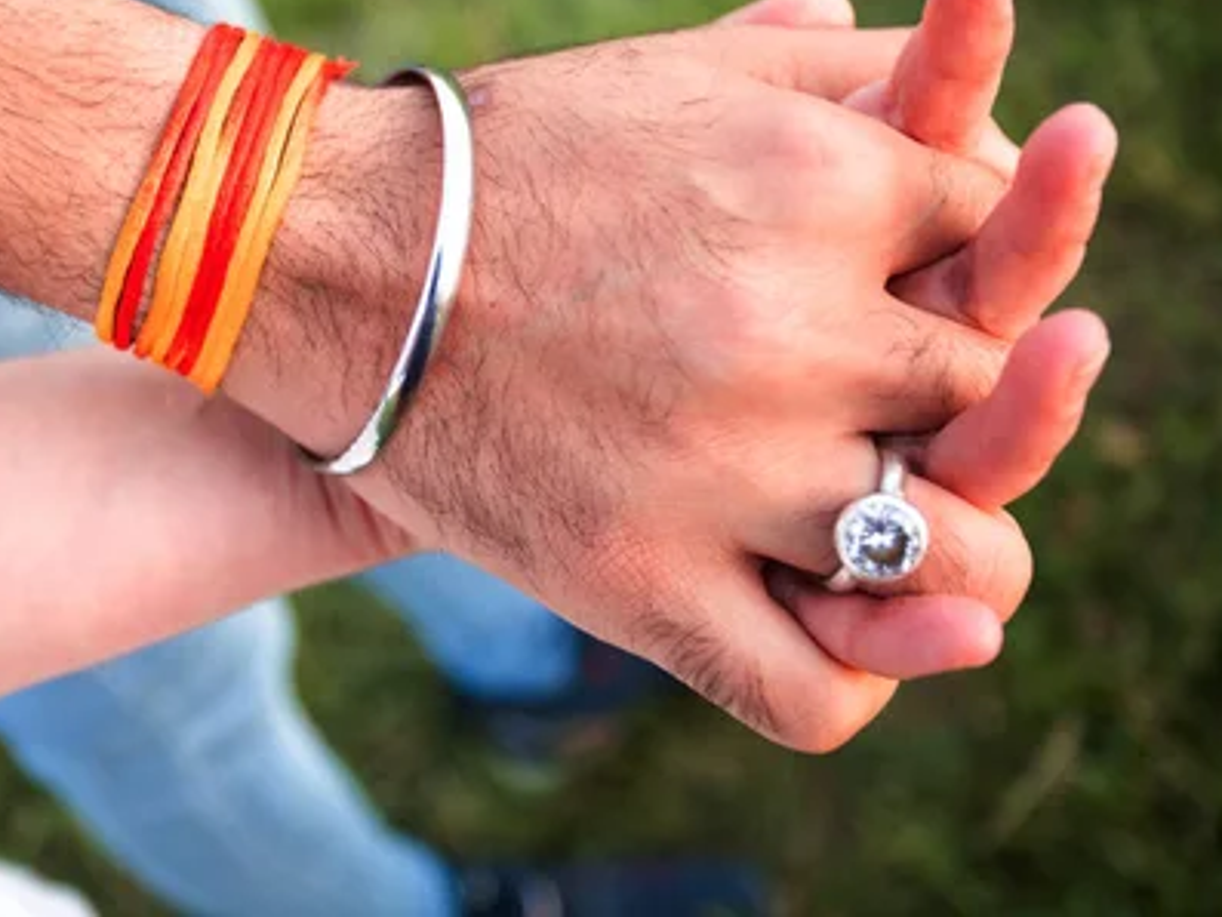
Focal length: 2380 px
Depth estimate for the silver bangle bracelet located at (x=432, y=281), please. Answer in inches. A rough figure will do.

I'd say 16 in.

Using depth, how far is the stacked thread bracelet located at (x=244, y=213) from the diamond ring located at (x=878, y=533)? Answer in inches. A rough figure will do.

It comes to 5 in.

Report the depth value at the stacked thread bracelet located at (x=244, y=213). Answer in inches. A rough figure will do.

Its depth is about 16 in.

